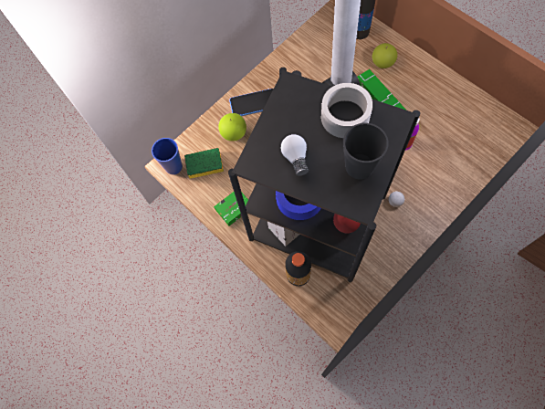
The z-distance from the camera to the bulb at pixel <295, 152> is 98 centimetres.
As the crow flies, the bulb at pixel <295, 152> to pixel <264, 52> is 151 centimetres.
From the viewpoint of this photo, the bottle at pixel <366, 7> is 153 centimetres away.
